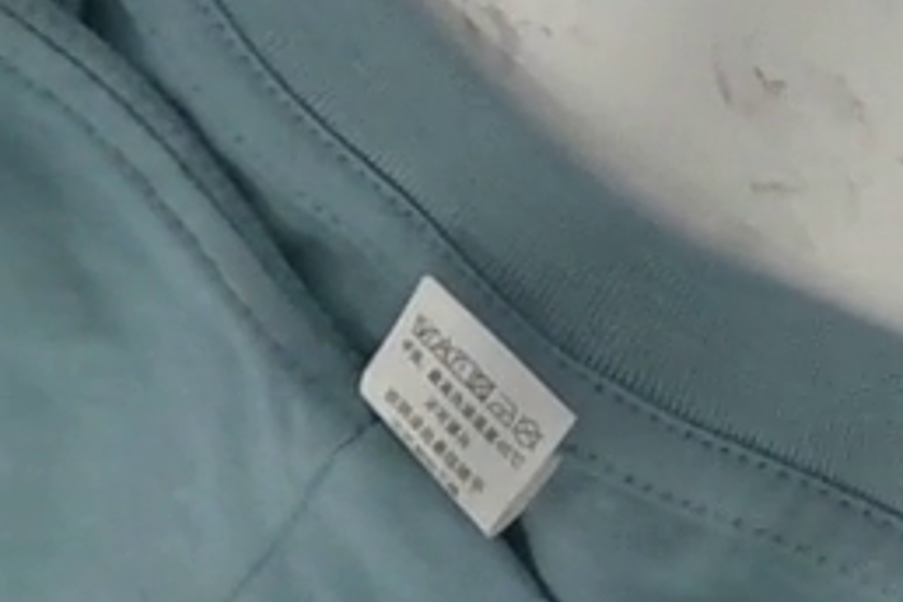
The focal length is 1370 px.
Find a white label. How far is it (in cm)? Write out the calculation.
Pixel: (456, 397)
Edge pixels: (388, 334), (542, 487)
Size in the image = √((542 − 388)² + (487 − 334)²) = 217 px
True size ≈ 2.6 cm
Depth = focal length × true size / size in the image = 1370 × 2.6 / 217 = 16.4 cm
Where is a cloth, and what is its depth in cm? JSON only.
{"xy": [82, 152], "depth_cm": 16.9}
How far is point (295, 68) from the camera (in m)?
0.160
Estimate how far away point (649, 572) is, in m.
0.165
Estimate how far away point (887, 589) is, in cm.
15.7
